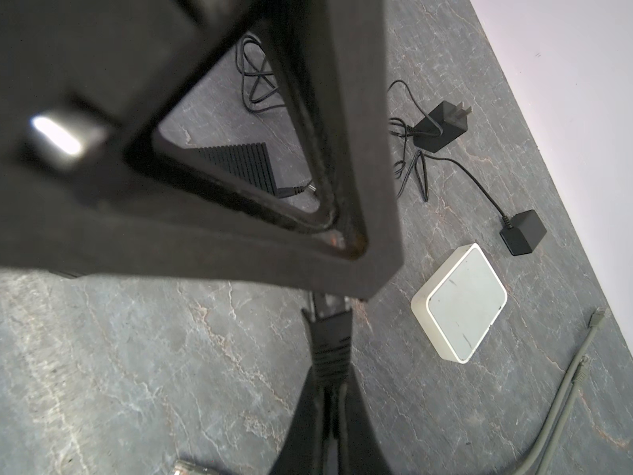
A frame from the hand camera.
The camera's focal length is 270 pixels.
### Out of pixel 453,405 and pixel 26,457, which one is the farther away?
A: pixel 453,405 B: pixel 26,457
A

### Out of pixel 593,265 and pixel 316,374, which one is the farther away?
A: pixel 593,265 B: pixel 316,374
A

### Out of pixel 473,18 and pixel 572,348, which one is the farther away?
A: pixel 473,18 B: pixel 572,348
A

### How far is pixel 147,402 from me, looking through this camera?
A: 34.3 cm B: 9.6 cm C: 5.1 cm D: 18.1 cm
D

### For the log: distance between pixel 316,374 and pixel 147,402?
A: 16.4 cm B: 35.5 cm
A

